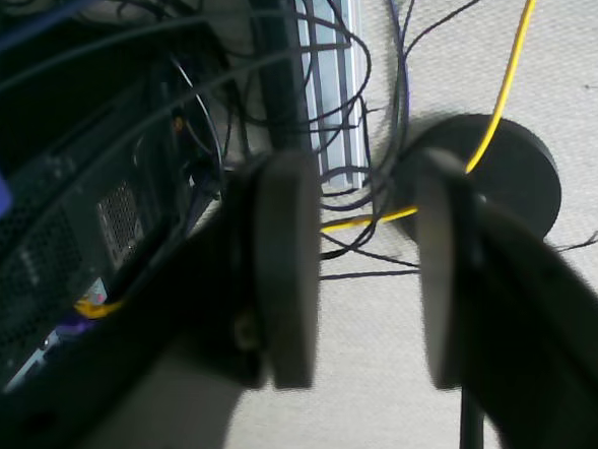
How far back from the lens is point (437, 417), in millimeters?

About 1029 millimeters

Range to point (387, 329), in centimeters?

About 91.8 centimeters

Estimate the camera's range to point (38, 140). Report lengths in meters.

About 0.493 meters

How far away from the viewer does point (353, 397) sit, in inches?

About 41.4 inches

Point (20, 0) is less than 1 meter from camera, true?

Yes

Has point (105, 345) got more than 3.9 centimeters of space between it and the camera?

Yes

